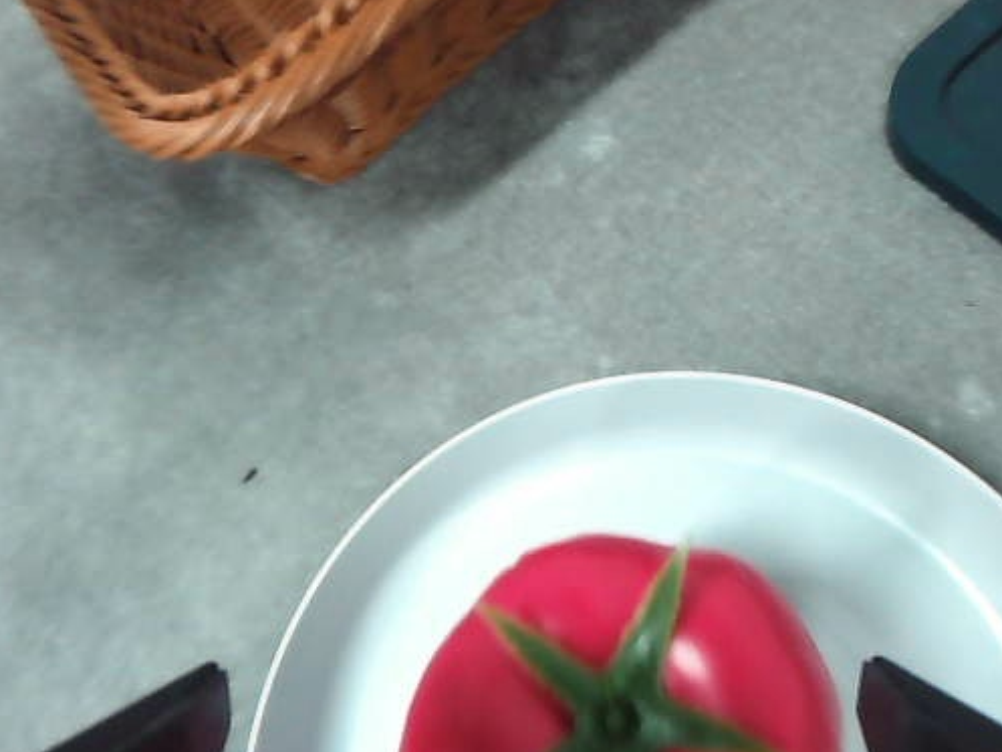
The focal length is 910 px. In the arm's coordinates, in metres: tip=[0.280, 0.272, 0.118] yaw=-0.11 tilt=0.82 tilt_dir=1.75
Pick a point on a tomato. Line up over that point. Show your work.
Tomato: at (619, 750)
Where the gripper would land: (593, 714)
Gap right in the image ≈ 0.004 m
Gap up in the image ≈ -0.006 m
Image right, in the arm's axes = (cos(yaw), sin(yaw)) = (cos(-0.11), sin(-0.11)) = (0.994, -0.110)
Image up, in the arm's axes = (-sin(yaw), cos(yaw)) = (0.110, 0.994)
Move = gap right * image right + gap up * image up = 0.004 * (0.994, -0.110) + (-0.006) * (0.110, 0.994) = (0.003, -0.006) m
New position = tip + move = (0.280, 0.272) + (0.003, -0.006) = (0.283, 0.266) m
Distance to move = sqrt(0.003^2 + (-0.006)^2) = 0.007 m
Lined up before the move (within 0.02 m)? 0.007 < 0.02, so yes
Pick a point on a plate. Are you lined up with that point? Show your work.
Plate: at (898, 553)
Where the gripper would land: (593, 714)
Gap right in the image ≈ 0.055 m
Gap up in the image ≈ 0.041 m
Image right, in the arm's axes = (cos(yaw), sin(yaw)) = (cos(-0.11), sin(-0.11)) = (0.994, -0.110)
Image up, in the arm's axes = (-sin(yaw), cos(yaw)) = (0.110, 0.994)
Move = gap right * image right + gap up * image up = 0.055 * (0.994, -0.110) + 0.041 * (0.110, 0.994) = (0.059, 0.035) m
New position = tip + move = (0.280, 0.272) + (0.059, 0.035) = (0.339, 0.307) m
Distance to move = sqrt(0.059^2 + 0.035^2) = 0.069 m
Lined up (within 0.02 m)? 0.069 >= 0.02, so no
